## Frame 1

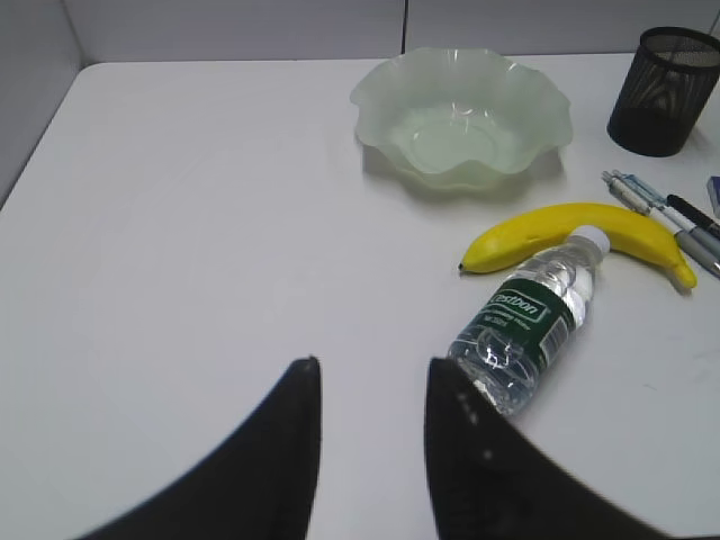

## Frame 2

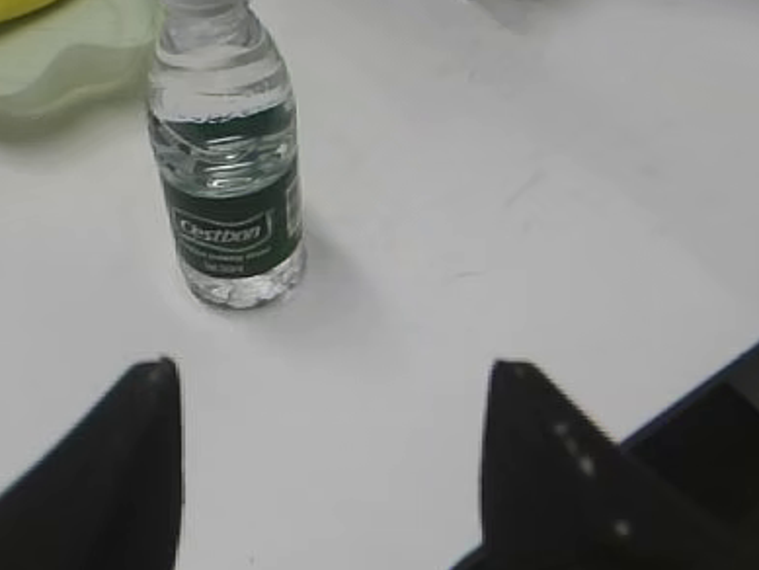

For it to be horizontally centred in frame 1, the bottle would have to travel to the left.
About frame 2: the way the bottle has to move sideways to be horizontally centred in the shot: right.
